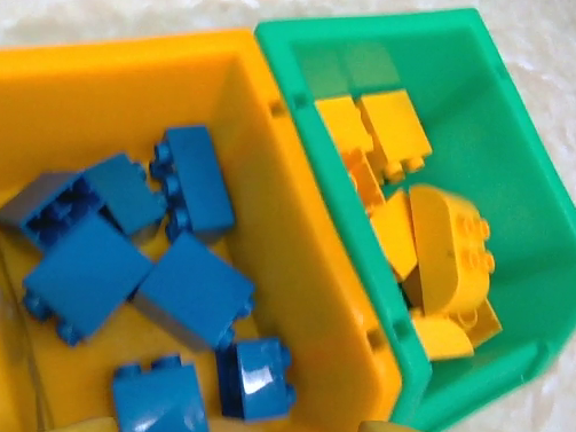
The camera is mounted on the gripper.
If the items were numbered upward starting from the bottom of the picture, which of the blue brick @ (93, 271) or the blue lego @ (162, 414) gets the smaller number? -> the blue lego
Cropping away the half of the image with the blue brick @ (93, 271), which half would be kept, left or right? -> right
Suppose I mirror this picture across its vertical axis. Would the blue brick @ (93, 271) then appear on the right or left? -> right
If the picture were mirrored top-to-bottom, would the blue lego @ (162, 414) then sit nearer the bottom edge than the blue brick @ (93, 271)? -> no
